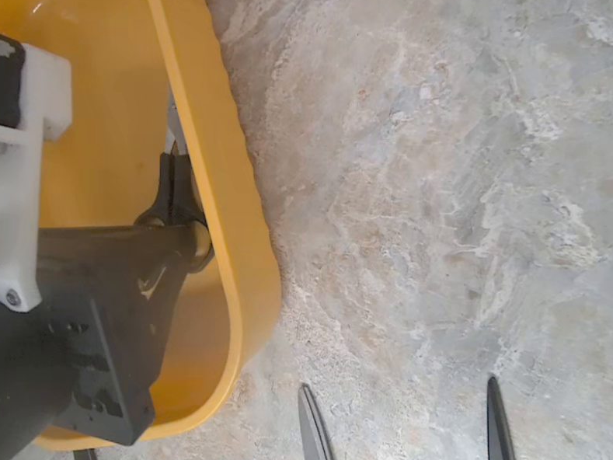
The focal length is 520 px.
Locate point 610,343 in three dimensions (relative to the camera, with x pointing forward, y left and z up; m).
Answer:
(0.223, -0.131, -0.045)

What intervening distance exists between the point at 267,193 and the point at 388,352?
0.323 ft

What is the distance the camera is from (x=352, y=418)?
27.9 centimetres

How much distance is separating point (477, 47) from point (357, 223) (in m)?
0.096

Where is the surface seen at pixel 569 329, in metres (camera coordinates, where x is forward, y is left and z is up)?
(0.229, -0.116, -0.040)

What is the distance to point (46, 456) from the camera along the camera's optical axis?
0.383 m

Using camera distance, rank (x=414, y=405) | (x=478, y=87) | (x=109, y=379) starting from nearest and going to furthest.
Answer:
(x=109, y=379), (x=478, y=87), (x=414, y=405)

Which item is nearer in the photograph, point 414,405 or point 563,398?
point 563,398

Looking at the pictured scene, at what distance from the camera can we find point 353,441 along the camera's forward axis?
0.923 ft

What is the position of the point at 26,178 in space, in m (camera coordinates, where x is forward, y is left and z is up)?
(0.201, 0.105, 0.019)

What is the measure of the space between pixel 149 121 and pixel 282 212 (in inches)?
3.72

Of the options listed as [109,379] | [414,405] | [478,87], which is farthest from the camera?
[414,405]

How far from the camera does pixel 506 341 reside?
0.791 ft

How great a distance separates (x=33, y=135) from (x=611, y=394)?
0.846 feet

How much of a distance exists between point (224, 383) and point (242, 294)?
0.038 m

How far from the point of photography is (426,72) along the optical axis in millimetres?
237

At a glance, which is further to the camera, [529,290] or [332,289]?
[332,289]

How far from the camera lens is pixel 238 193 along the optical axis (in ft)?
0.829

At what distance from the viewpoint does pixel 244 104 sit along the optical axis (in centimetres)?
27.9

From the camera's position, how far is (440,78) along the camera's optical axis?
235mm

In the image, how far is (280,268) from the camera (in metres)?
0.284

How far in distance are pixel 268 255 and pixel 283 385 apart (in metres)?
0.071

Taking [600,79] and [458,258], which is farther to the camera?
[458,258]
